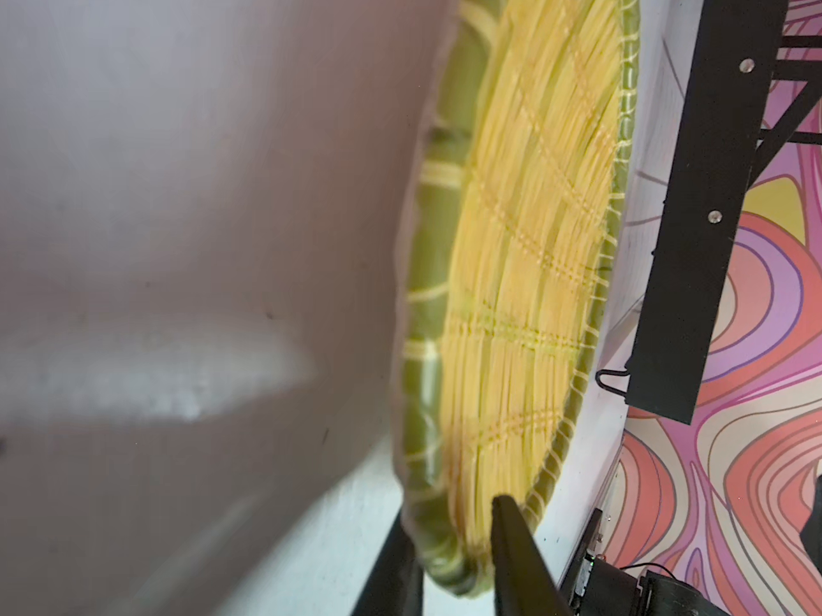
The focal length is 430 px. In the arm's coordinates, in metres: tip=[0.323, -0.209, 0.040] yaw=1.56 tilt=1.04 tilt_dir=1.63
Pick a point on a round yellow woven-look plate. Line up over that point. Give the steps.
Round yellow woven-look plate: pixel (513, 224)
Going straight down, the gripper lands at: (453, 518)
Offset right in the image ≈ 0.044 m
Offset up in the image ≈ 0.051 m
Image right, in the arm's axes = (cos(yaw), sin(yaw)) = (cos(1.56), sin(1.56)) = (0.011, 1.000)
Image up, in the arm's axes = (-sin(yaw), cos(yaw)) = (-1.000, 0.011)
Move = offset right * image right + offset up * image up = 0.044 * (0.011, 1.000) + 0.051 * (-1.000, 0.011) = (-0.051, 0.045) m
Target = tip + move = (0.323, -0.209) + (-0.051, 0.045) = (0.272, -0.164) m
Distance to move = sqrt((-0.051)^2 + 0.045^2) = 0.068 m
Already lined up (within 0.02 m)? 0.068 >= 0.02, so no
